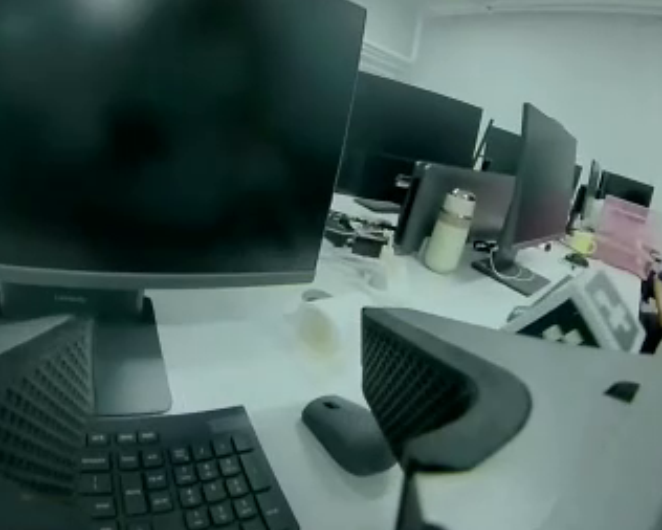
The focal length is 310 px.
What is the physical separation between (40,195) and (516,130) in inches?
172.24

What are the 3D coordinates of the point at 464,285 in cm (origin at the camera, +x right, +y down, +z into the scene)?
(32.6, 6.0, 81.5)

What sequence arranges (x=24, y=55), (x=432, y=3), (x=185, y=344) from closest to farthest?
(x=24, y=55) → (x=185, y=344) → (x=432, y=3)

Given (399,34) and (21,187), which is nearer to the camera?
(21,187)

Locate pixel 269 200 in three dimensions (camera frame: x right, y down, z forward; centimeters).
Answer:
(-6.0, -6.3, 30.8)

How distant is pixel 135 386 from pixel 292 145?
0.295 m

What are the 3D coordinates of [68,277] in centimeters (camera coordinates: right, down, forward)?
(-22.2, 2.7, 22.2)

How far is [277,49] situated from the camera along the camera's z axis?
0.785 ft

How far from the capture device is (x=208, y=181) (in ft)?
0.852

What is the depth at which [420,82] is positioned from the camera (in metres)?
4.103

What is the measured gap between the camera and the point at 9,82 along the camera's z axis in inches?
4.90

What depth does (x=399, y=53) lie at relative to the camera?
389.8cm

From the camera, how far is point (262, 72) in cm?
24.2

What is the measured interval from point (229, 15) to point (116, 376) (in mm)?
374

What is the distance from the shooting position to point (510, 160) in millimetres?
1617

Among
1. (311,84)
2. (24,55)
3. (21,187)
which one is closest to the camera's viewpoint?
(24,55)

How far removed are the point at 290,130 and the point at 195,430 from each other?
29.8cm

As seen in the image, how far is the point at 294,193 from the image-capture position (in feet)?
1.058

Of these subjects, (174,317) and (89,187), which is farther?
(174,317)

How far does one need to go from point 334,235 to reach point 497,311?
417 millimetres

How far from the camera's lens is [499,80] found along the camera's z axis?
134.46 inches

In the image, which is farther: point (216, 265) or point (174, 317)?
point (174, 317)

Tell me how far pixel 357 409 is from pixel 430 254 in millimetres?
577
